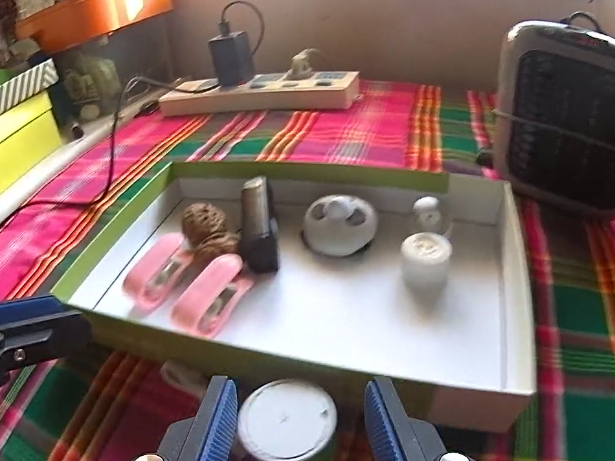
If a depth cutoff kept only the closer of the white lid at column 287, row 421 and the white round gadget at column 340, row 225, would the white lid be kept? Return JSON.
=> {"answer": "yes"}
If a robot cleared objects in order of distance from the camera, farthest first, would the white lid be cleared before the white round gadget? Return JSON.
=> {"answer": "no"}
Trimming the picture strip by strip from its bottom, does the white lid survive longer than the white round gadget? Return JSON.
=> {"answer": "no"}
